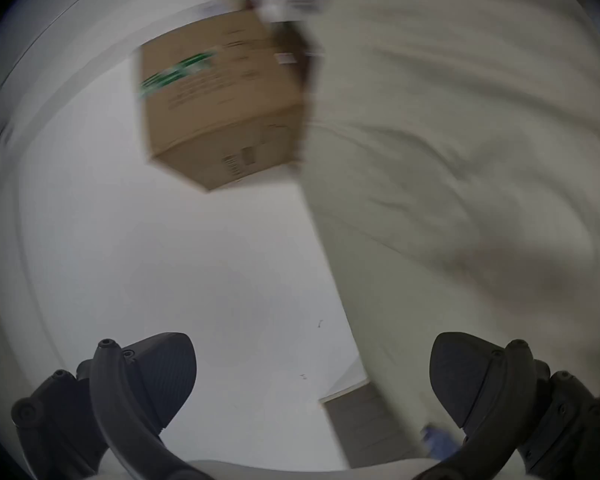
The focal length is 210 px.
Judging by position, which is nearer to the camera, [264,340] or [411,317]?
[411,317]

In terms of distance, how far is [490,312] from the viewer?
20.3 centimetres

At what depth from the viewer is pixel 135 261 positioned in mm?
1014

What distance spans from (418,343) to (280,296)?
0.83m

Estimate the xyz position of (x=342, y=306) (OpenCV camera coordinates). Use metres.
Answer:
(0.250, 0.399, 1.212)

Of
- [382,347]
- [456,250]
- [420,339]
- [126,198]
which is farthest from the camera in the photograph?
[126,198]

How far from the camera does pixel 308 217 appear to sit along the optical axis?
115.3cm

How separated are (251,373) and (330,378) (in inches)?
20.60

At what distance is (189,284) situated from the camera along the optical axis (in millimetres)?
1076

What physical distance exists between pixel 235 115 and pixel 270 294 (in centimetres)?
91.0

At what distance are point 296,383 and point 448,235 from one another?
1.36 m

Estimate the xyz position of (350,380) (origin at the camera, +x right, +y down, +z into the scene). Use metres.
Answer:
(0.344, 0.996, 1.252)

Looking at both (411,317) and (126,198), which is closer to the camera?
(411,317)

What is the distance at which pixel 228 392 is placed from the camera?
3.722 feet

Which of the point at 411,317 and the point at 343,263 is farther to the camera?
the point at 343,263

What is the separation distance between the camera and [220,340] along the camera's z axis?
1.11 meters

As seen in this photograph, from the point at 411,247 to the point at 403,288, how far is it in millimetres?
130

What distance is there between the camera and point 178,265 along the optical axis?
3.479 feet

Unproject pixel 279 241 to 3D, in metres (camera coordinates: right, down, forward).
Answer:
(-0.111, 0.006, 1.137)

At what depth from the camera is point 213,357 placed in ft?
3.65

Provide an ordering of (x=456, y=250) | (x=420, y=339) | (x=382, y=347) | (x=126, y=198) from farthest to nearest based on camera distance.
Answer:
(x=126, y=198) > (x=382, y=347) > (x=420, y=339) > (x=456, y=250)

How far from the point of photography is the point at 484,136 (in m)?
0.14

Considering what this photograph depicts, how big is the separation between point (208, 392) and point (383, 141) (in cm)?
164.3
